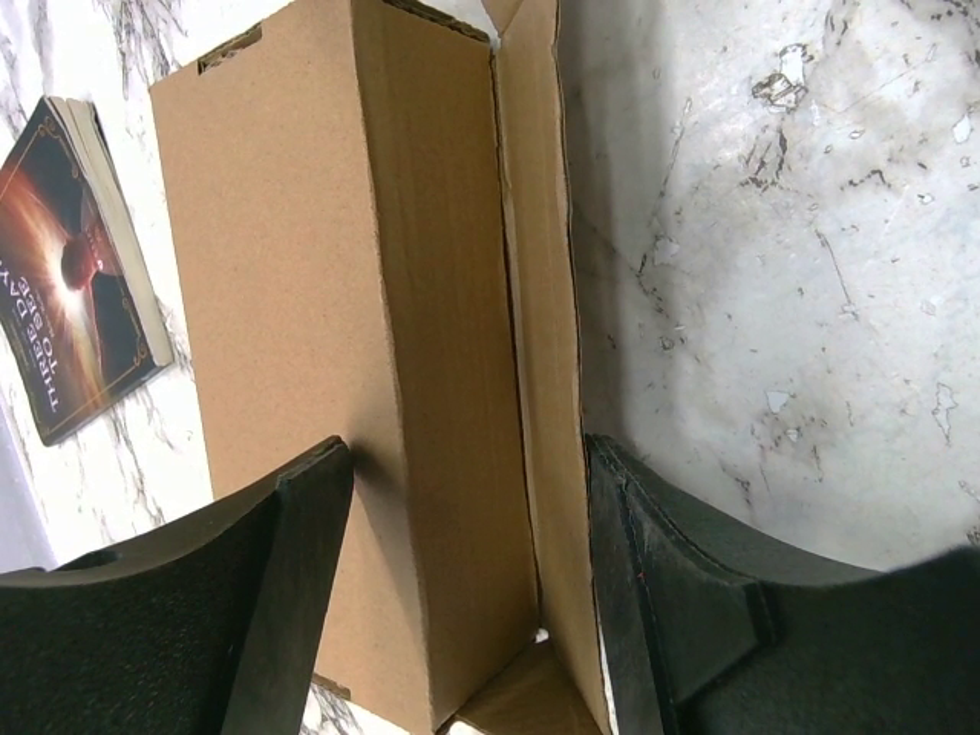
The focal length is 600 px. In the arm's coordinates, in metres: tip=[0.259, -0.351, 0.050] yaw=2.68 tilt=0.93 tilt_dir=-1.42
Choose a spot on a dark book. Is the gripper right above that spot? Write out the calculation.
Dark book: pixel (80, 314)
Where the gripper would land: (468, 449)
Offset right in the image ≈ -0.305 m
Offset up in the image ≈ 0.024 m
Image right, in the arm's axes = (cos(yaw), sin(yaw)) = (cos(2.68), sin(2.68)) = (-0.895, 0.445)
Image up, in the arm's axes = (-sin(yaw), cos(yaw)) = (-0.445, -0.895)
Move = offset right × image right + offset up × image up = -0.305 × (-0.895, 0.445) + 0.024 × (-0.445, -0.895) = (0.262, -0.157) m
Target = tip + move = (0.259, -0.351) + (0.262, -0.157) = (0.521, -0.508) m
Length of the move = √(0.262² + (-0.157)²) = 0.305 m
Lined up (within 0.02 m)? 0.305 ≥ 0.02, so no
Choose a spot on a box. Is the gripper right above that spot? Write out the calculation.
Box: pixel (362, 161)
Where the gripper would land: (468, 449)
Offset right in the image ≈ -0.011 m
Offset up in the image ≈ 0.067 m
Image right, in the arm's axes = (cos(yaw), sin(yaw)) = (cos(2.68), sin(2.68)) = (-0.895, 0.445)
Image up, in the arm's axes = (-sin(yaw), cos(yaw)) = (-0.445, -0.895)
Move = offset right × image right + offset up × image up = -0.011 × (-0.895, 0.445) + 0.067 × (-0.445, -0.895) = (-0.020, -0.065) m
Target = tip + move = (0.259, -0.351) + (-0.020, -0.065) = (0.239, -0.416) m
Length of the move = √((-0.020)² + (-0.065)²) = 0.068 m
Lined up (within 0.02 m)? 0.068 ≥ 0.02, so no
